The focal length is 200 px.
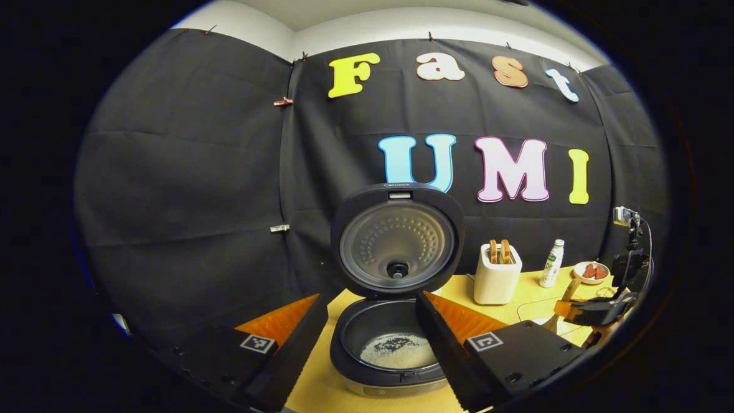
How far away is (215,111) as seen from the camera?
54.2cm

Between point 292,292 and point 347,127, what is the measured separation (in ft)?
3.300

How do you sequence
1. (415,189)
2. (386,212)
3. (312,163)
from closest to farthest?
(415,189) → (386,212) → (312,163)

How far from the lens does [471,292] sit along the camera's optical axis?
584 mm

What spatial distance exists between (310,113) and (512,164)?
99.3cm

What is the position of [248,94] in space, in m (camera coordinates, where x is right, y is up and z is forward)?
(-0.562, 0.592, 0.670)

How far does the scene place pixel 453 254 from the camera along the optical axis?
34.3cm

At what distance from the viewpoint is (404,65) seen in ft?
2.397

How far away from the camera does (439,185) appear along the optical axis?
787 millimetres

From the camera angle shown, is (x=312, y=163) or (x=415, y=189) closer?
(x=415, y=189)

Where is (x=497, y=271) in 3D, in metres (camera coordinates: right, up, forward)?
(0.371, -0.214, 0.454)

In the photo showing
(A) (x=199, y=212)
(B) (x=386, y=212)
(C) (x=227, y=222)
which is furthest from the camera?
(C) (x=227, y=222)

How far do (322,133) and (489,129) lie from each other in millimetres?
773

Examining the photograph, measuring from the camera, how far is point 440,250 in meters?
0.351

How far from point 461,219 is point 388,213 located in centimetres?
12.4

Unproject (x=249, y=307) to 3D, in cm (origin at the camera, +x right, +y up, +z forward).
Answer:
(-53.0, -51.8, 67.8)

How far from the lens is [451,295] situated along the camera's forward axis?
0.596 m

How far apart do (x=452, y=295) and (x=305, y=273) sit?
0.733 m

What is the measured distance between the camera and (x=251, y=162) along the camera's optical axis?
0.761 metres

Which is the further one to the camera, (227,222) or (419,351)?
(227,222)

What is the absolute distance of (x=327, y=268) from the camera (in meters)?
0.979

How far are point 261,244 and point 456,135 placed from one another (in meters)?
1.014

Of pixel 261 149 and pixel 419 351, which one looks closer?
pixel 419 351
